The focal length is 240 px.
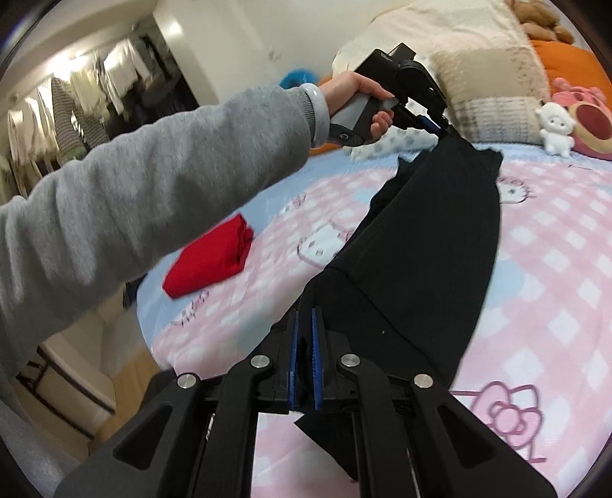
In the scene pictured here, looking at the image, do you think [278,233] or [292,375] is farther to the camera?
[278,233]

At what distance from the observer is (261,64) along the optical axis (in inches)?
50.03

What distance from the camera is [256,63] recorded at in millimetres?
1272

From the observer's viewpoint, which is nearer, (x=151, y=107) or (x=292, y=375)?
(x=292, y=375)

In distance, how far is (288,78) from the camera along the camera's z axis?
1.252 metres

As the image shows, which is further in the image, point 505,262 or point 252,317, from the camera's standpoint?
point 252,317

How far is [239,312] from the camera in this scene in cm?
43.1

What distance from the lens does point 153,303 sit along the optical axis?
25.96 inches

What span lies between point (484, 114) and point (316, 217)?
650 millimetres

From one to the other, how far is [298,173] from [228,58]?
114.5 cm

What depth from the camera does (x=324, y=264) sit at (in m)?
0.431

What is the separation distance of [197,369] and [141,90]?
2.401 metres

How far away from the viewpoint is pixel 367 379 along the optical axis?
64mm

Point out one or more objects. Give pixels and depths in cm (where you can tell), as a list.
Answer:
- black garment (432, 245)
- folded red garment (210, 261): 52.4 cm

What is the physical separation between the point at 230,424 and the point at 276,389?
0.072 ft

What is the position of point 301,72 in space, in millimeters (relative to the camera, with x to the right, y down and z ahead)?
(-36, -1166, 1185)

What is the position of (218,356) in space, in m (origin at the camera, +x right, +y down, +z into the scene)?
(-0.152, 0.174, 0.357)

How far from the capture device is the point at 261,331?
0.366 metres
